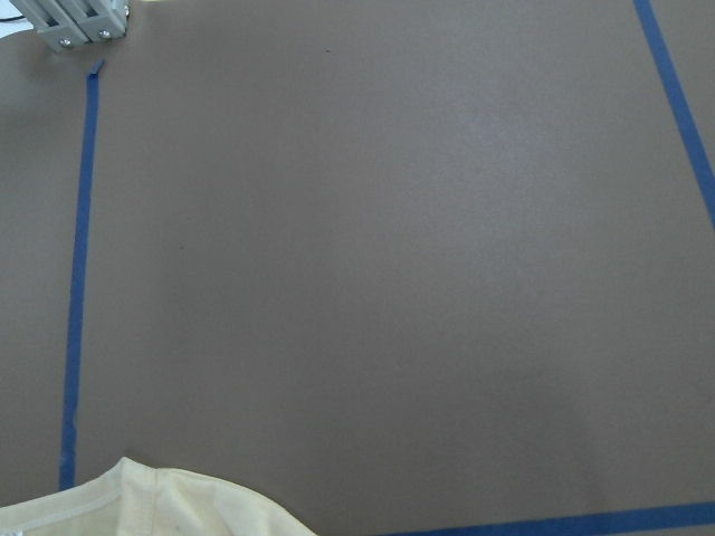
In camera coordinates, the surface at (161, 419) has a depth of 12 inches.
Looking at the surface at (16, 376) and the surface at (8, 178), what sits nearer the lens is the surface at (16, 376).
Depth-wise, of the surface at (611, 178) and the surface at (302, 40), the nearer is the surface at (611, 178).
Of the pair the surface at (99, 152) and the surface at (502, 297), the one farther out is the surface at (99, 152).
